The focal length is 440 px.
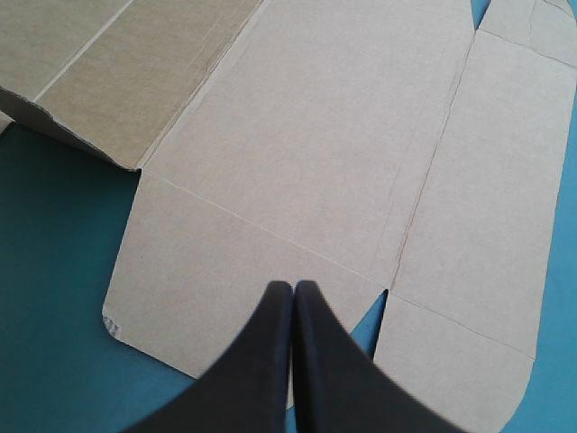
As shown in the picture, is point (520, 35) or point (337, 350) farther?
point (520, 35)

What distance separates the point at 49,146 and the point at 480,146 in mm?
321

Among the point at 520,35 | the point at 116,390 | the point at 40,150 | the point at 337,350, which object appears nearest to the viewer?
the point at 337,350

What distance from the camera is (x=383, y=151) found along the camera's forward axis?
34.3cm

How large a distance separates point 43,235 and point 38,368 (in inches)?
3.13

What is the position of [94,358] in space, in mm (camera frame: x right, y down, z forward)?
(-110, 93, 256)

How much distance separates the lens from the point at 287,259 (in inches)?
11.60

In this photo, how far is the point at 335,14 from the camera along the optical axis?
1.317ft

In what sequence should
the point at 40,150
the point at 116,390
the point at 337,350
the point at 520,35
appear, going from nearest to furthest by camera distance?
the point at 337,350 < the point at 116,390 < the point at 40,150 < the point at 520,35

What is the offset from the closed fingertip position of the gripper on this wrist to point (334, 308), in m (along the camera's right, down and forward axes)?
(0.029, 0.040, 0.162)

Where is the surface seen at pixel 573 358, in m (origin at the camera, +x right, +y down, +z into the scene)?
(0.186, 0.106, 0.291)

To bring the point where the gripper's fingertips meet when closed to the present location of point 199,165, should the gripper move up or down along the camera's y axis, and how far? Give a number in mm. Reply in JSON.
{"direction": "up", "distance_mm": 54}

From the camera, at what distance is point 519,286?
0.309 meters

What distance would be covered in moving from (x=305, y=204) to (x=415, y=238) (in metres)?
0.081

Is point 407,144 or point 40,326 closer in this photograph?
point 40,326

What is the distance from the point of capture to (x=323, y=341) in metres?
0.087

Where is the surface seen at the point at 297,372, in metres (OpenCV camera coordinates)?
(0.002, 0.038, 0.096)

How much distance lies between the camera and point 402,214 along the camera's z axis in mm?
321

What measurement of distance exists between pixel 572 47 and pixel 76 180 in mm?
449

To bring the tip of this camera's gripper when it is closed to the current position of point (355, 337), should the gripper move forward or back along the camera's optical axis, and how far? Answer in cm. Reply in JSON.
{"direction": "forward", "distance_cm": 15.7}

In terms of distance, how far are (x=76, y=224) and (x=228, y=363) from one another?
0.244 meters

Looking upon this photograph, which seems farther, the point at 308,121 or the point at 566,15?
the point at 566,15

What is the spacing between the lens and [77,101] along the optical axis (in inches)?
12.92

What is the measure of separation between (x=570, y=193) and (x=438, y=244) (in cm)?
12.4

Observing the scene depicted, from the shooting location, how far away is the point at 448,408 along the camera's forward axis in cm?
26.8

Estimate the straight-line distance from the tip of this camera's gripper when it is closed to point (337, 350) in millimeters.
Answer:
39

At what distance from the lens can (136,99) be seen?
13.18 inches
